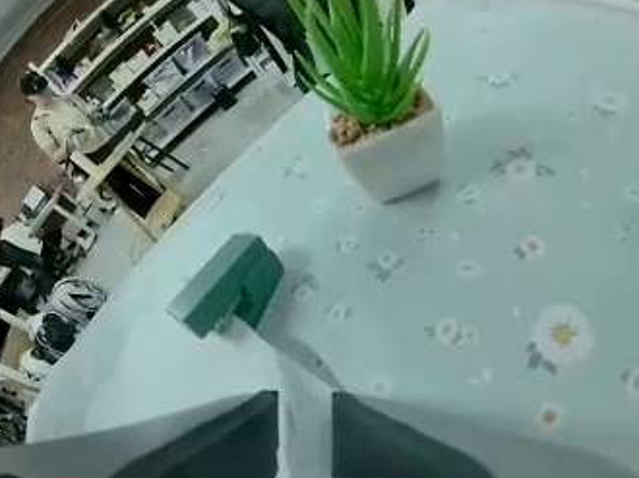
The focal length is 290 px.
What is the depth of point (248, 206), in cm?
23.4
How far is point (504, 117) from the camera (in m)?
0.144
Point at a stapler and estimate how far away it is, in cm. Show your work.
Location: (227, 283)
Edges: (196, 333), (271, 250)
Apparent size = √((271 - 196)² + (333 - 250)²) = 112 px
True size ≈ 5.9 cm
Distance = focal length · true size / apparent size = 290 · 5.9 / 112 = 15.3 cm
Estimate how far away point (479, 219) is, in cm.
12.3
